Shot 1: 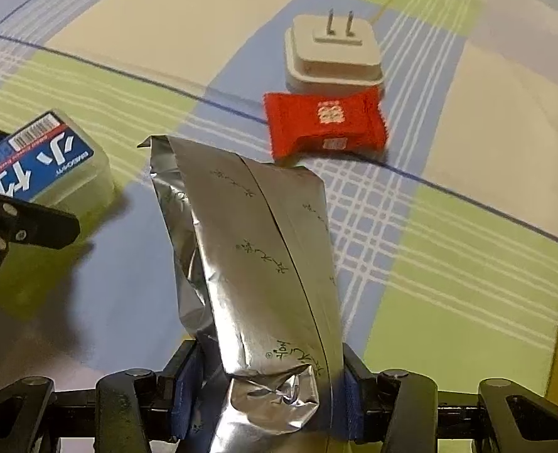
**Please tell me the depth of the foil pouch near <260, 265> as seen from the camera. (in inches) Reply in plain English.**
Approximately 4.5 inches.

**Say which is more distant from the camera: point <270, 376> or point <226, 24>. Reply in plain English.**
Probably point <226, 24>.

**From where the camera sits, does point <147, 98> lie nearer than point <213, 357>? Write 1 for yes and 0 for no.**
0

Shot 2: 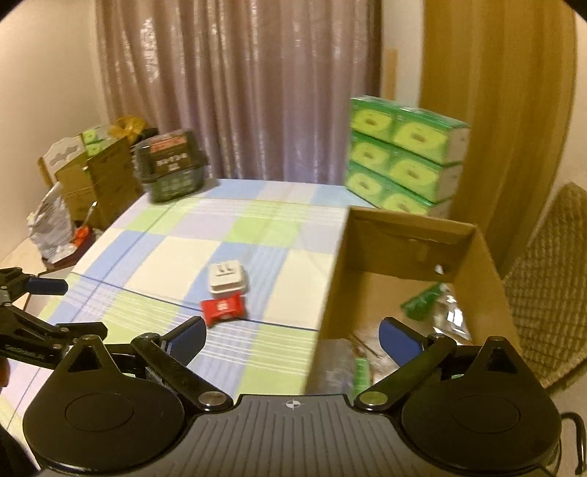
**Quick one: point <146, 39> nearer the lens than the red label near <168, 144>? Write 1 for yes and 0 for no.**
0

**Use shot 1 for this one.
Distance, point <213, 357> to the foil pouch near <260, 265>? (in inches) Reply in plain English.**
The distance is about 1.0 inches.

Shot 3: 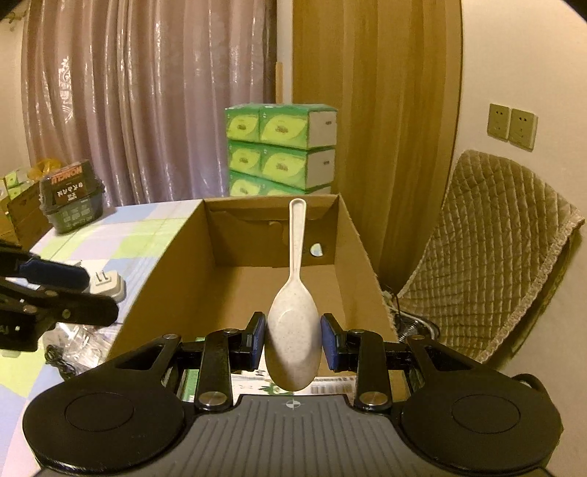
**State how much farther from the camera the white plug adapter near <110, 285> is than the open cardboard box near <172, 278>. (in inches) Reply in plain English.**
That's about 3.5 inches.

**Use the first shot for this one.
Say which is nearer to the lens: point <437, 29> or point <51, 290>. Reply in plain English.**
Point <51, 290>, I think.

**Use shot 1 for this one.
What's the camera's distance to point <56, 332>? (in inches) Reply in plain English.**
It's about 7.7 inches away.

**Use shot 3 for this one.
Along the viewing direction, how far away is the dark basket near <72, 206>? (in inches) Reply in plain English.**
Around 22.0 inches.

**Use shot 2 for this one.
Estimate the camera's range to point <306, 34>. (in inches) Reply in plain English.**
Somewhere near 42.2 inches.

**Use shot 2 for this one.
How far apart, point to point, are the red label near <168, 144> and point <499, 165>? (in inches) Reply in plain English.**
My estimate is 34.8 inches.

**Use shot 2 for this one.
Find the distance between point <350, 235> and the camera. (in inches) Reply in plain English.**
That's 17.0 inches.

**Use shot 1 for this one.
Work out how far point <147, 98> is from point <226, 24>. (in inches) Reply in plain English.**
~3.8 inches

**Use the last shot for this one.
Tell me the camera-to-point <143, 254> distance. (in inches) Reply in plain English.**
Maybe 19.8 inches.

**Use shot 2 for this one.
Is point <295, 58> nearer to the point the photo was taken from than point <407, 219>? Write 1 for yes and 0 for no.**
0

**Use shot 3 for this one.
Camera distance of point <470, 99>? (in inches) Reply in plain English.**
It's about 22.5 inches away.

